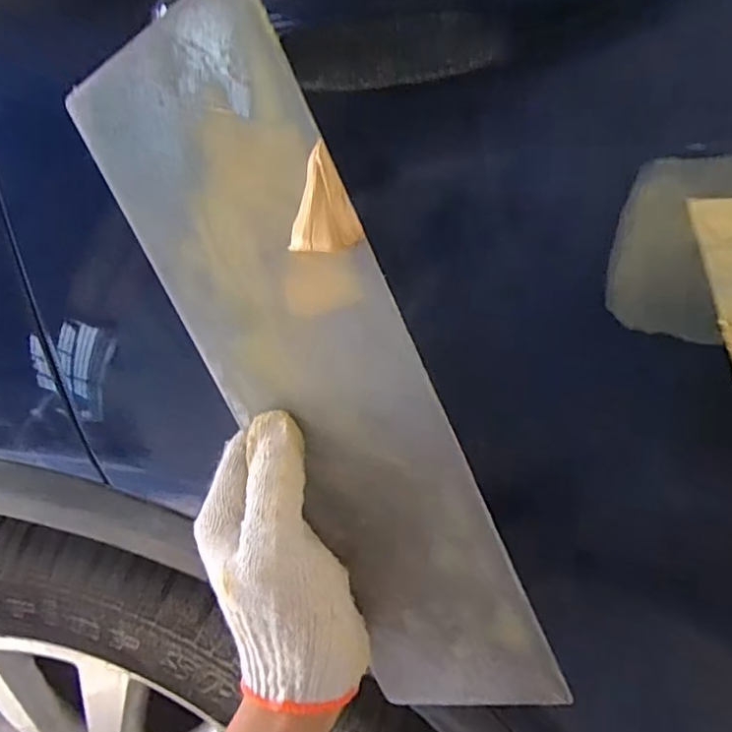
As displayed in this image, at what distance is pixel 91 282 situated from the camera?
0.375 m

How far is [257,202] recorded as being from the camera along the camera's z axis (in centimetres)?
22.6

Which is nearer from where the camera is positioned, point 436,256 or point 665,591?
point 436,256

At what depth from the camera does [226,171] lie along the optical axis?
22.4 centimetres

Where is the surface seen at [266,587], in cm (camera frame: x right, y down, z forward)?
(-4.1, 9.0, 23.6)

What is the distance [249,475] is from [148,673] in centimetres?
30.8

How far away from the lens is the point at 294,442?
26.0cm

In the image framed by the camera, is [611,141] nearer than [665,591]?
Yes

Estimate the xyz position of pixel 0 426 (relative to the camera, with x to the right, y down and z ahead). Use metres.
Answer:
(-0.231, 0.038, 0.348)

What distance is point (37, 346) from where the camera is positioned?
32.3 cm

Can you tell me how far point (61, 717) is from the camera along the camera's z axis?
0.574 meters

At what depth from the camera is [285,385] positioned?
10.20 inches

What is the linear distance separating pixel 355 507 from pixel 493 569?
67 millimetres

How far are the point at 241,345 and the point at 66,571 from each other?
330 mm

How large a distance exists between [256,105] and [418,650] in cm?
27.0

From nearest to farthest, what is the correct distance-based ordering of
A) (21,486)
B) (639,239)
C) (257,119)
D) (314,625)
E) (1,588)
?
1. (257,119)
2. (314,625)
3. (639,239)
4. (21,486)
5. (1,588)

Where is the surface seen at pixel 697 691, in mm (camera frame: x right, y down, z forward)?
(259, 257, 492)

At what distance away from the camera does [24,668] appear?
1.793ft

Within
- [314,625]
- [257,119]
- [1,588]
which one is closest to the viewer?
[257,119]

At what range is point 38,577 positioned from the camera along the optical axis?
1.527ft

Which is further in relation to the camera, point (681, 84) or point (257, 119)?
point (681, 84)

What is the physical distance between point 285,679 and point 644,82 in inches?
11.56

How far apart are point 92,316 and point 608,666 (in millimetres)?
488
